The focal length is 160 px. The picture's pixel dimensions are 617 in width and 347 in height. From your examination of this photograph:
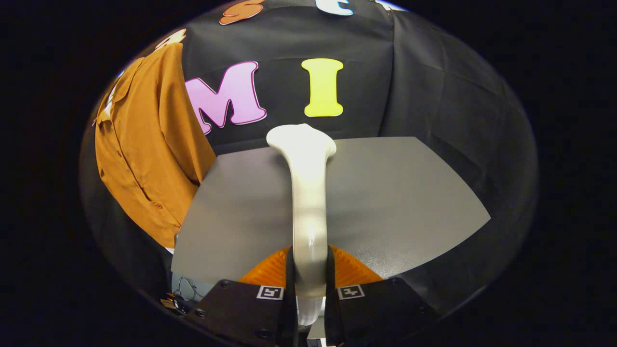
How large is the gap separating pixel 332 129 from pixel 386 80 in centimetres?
38.3

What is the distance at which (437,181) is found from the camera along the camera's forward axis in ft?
0.740

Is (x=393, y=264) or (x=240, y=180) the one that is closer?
(x=393, y=264)

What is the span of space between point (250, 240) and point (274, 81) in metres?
0.589

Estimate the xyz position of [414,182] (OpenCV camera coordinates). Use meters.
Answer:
(0.176, 0.004, 0.230)

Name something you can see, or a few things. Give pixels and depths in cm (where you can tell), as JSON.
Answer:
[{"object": "garment steamer", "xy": [307, 193]}, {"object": "brown shirt", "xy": [149, 159]}, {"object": "grey table", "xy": [409, 202], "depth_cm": 20.0}]

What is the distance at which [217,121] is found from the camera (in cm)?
53.5

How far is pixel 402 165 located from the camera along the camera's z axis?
26.9cm

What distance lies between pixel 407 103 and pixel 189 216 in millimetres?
850

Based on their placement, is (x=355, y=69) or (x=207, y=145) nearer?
(x=207, y=145)

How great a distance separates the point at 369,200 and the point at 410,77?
0.684 meters

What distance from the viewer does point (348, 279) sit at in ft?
0.260

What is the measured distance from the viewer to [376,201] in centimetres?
20.9

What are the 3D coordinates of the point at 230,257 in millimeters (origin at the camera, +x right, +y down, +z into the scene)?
(-99, 107, 150)

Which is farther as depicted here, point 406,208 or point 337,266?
point 406,208

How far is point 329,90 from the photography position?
529mm

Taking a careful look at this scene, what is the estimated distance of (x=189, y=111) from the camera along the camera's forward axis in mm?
189

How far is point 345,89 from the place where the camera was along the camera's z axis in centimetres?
53.3
